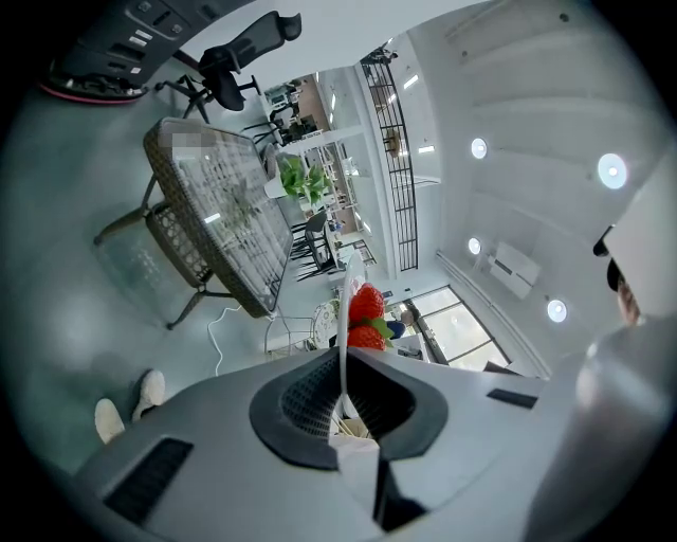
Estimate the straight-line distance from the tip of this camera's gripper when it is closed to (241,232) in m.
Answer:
0.509

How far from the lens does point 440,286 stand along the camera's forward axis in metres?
5.154

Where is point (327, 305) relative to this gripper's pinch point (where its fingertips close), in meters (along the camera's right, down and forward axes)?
(-0.130, 0.288, 1.408)

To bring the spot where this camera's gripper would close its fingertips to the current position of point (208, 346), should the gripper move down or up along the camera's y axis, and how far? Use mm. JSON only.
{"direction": "down", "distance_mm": 399}

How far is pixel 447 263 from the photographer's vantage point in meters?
5.110

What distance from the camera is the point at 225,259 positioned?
350 mm

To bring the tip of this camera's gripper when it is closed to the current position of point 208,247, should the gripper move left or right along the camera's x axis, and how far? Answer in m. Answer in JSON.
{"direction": "left", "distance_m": 0.325}

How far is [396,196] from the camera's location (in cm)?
451.6

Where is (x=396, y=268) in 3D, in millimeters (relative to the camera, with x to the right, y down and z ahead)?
(2081, -65, 5756)

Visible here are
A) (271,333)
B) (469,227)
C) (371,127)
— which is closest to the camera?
(271,333)

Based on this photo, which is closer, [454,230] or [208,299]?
[208,299]

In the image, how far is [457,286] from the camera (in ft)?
15.710

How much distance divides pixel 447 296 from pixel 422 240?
218.6 cm

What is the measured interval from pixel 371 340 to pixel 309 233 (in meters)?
2.440

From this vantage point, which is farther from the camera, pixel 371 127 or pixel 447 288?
pixel 447 288

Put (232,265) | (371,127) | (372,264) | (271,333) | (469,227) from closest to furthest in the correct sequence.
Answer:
(232,265) < (271,333) < (371,127) < (469,227) < (372,264)

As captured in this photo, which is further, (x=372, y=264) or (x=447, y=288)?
(x=372, y=264)

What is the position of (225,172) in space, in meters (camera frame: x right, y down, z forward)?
(-0.378, -0.325, 0.415)

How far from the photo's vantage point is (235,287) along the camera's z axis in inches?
15.07

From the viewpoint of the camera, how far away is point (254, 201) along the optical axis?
0.589 m

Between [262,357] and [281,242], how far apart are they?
1.032 meters

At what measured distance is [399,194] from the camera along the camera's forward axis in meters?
4.482

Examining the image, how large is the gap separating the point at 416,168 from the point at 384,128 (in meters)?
1.720

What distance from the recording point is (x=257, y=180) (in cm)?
64.7

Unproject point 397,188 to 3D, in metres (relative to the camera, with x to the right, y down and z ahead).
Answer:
(1.728, -2.460, 4.397)

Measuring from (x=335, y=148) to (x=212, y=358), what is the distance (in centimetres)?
567.6

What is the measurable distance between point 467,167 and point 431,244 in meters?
2.901
